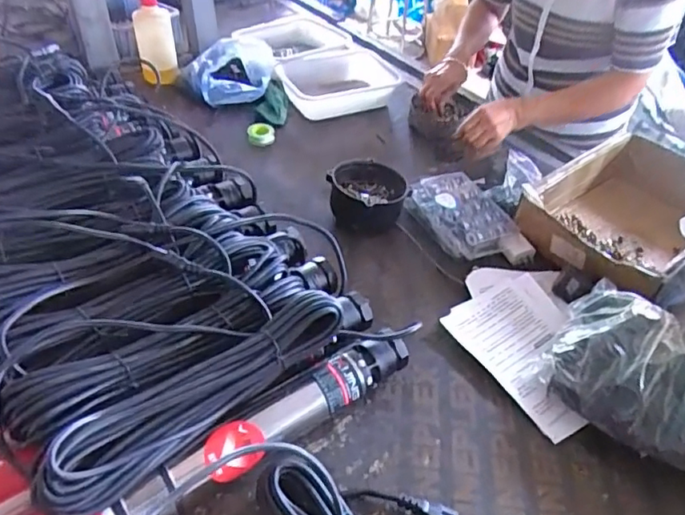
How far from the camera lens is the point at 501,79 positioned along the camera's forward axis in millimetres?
1281

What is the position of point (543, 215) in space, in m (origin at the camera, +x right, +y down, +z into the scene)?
(0.321, -0.068, 0.883)

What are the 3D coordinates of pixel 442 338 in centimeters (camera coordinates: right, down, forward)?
(14.1, 11.4, 78.6)

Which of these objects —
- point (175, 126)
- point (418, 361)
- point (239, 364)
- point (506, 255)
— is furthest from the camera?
point (175, 126)

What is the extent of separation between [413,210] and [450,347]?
301 mm

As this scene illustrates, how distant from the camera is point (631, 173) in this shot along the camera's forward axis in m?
1.069

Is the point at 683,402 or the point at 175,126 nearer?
the point at 683,402

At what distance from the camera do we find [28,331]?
61.2 centimetres

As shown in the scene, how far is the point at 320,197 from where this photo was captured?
997mm

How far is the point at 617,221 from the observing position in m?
1.071

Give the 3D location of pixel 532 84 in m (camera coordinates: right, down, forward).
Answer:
(0.420, -0.381, 1.224)

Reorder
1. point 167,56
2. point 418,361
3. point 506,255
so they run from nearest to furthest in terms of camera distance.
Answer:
1. point 418,361
2. point 506,255
3. point 167,56

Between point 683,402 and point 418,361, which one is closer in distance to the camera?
point 683,402

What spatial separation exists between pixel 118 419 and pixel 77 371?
8.1 centimetres

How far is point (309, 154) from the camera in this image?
1179mm

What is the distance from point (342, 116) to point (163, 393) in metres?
0.844

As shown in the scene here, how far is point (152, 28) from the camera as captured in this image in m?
1.166

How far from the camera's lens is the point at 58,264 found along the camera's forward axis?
2.252 ft

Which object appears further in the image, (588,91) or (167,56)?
(167,56)

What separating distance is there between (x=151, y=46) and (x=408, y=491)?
1.025 metres

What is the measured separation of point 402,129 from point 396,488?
81.4 cm

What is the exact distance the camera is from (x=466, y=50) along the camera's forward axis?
4.260ft

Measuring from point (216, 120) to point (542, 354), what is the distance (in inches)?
32.67
